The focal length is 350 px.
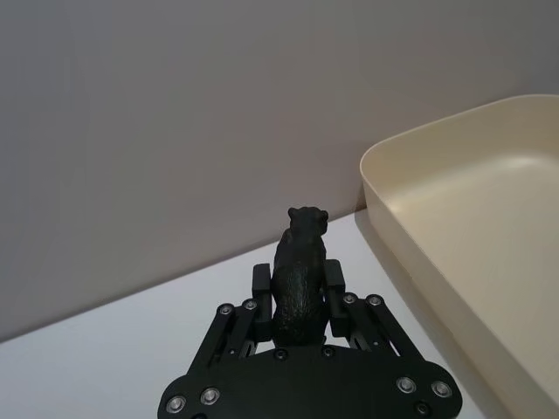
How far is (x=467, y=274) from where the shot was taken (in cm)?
31.5

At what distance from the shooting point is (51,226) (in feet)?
0.945

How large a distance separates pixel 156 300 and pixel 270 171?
171 millimetres

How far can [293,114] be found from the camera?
0.994ft

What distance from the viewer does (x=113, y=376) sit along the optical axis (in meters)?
0.298

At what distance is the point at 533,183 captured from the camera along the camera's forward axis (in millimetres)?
389

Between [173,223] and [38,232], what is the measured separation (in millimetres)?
110

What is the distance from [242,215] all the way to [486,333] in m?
0.230

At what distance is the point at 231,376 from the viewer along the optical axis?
11.3 cm

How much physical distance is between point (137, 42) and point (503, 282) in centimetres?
35.3

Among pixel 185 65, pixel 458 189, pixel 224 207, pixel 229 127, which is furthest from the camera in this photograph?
pixel 458 189

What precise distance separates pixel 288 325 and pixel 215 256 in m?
0.235

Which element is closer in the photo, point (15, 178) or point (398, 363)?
point (398, 363)

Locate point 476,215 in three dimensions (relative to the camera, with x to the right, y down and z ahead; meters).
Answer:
(0.211, 0.004, 0.365)

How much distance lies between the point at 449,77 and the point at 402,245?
6.96 inches

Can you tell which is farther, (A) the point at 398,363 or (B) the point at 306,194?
(B) the point at 306,194

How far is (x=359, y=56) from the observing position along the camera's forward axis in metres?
0.290

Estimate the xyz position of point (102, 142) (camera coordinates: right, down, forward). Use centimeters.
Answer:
(-13.5, -5.2, 26.1)

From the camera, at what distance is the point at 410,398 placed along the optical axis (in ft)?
0.339

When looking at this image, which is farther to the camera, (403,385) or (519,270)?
(519,270)

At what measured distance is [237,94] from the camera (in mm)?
275

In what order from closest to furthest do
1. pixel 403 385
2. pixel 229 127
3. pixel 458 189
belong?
1. pixel 403 385
2. pixel 229 127
3. pixel 458 189

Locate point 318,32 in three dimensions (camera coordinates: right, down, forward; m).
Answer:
(0.031, -0.139, 0.266)
